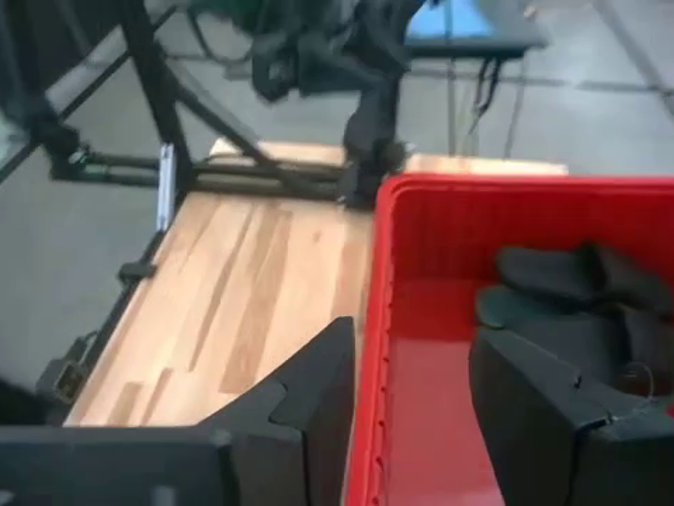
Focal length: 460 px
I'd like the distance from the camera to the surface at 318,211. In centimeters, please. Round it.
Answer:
87cm.
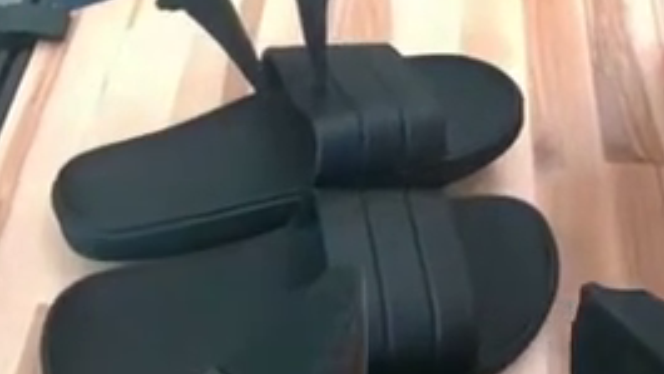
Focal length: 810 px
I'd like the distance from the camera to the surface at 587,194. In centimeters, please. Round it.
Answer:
47cm.
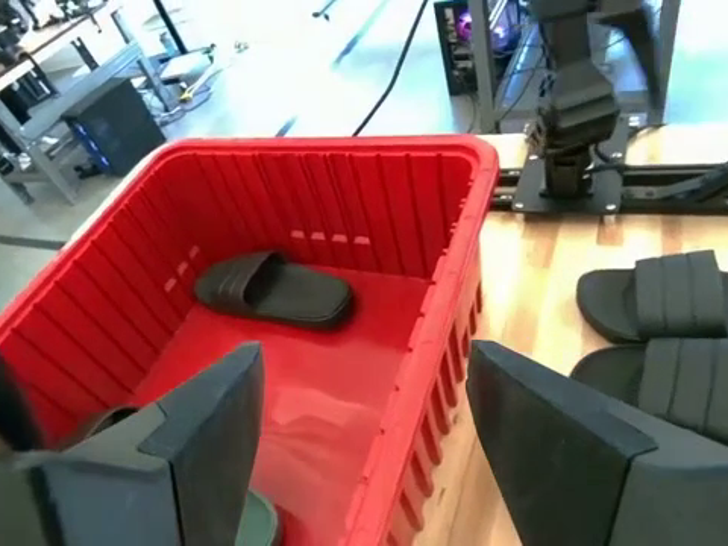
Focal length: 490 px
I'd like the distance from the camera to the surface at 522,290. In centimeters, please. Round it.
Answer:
61cm.
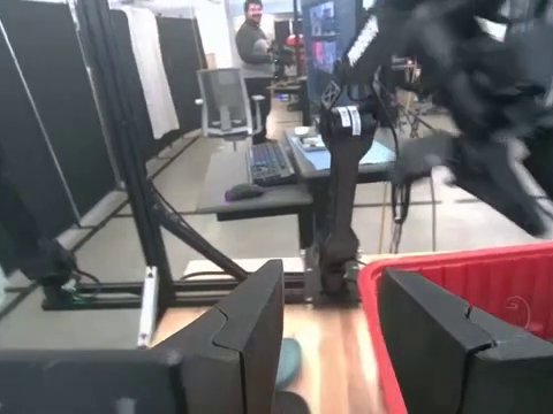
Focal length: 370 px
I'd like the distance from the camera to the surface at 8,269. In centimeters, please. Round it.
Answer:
253cm.
